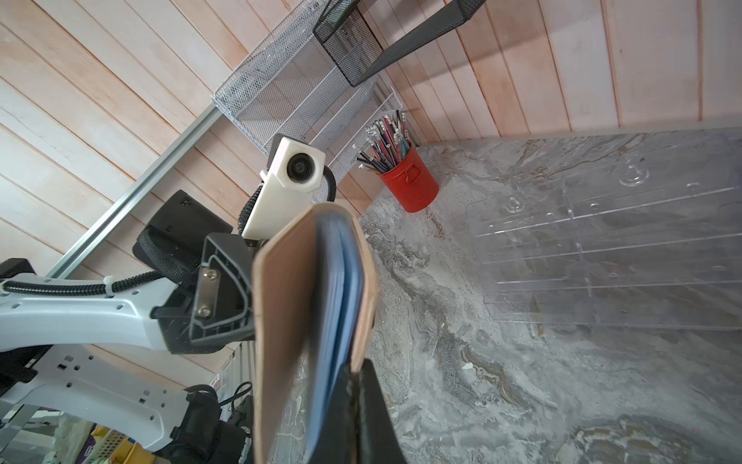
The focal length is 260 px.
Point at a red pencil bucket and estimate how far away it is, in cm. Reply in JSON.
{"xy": [410, 182], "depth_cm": 53.5}
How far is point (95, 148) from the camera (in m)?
0.536
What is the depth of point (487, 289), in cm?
35.6
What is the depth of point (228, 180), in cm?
65.0
